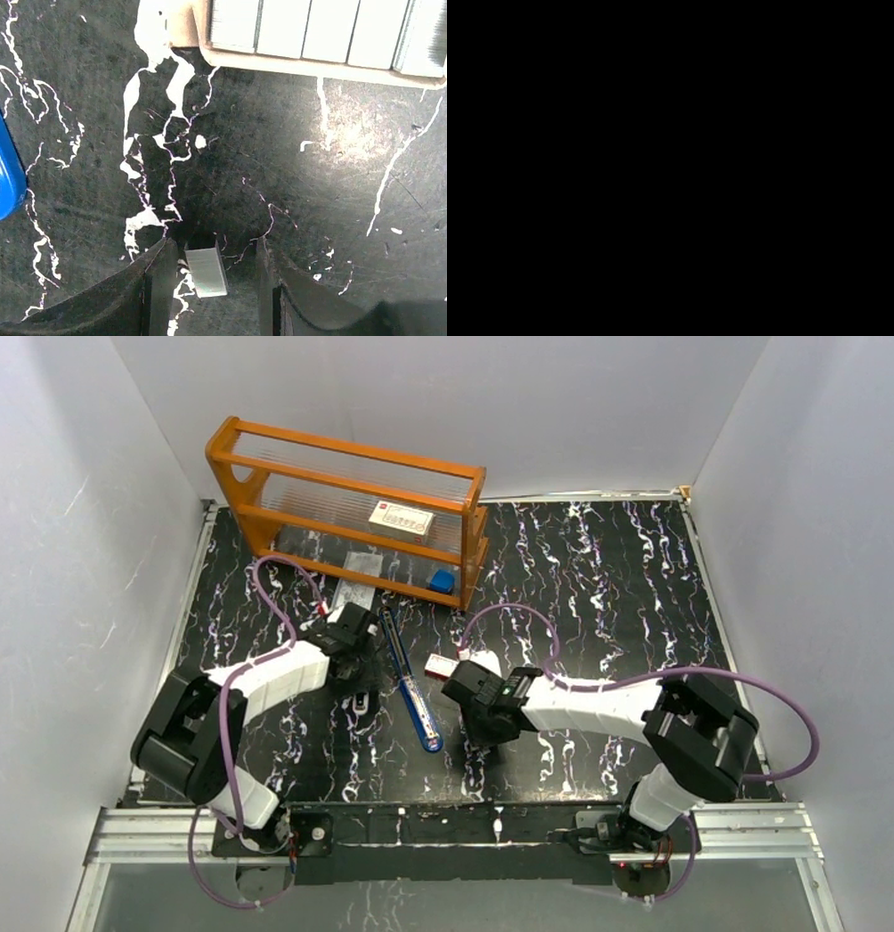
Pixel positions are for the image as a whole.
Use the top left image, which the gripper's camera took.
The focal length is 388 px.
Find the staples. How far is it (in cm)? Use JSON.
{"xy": [328, 21], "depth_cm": 10.6}
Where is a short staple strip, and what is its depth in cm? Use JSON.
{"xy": [206, 271], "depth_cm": 15.1}
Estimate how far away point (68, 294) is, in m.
0.171
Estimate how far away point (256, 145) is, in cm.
13.1
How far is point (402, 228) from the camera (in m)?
0.144
